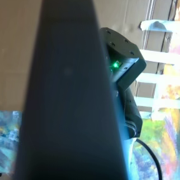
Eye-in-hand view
Input: Of the brown cardboard panel at x=9, y=44 and the surface at x=160, y=93, which has the smaller depth? Answer in a sentence.
Output: Pretty sure it's the brown cardboard panel at x=9, y=44.
Input: farther from camera: the surface at x=9, y=86 than the surface at x=11, y=146? (yes/no)
Output: No
Input: Tell me whether the surface at x=122, y=32 is closer to the camera than the surface at x=121, y=99. (yes/no)
Output: No
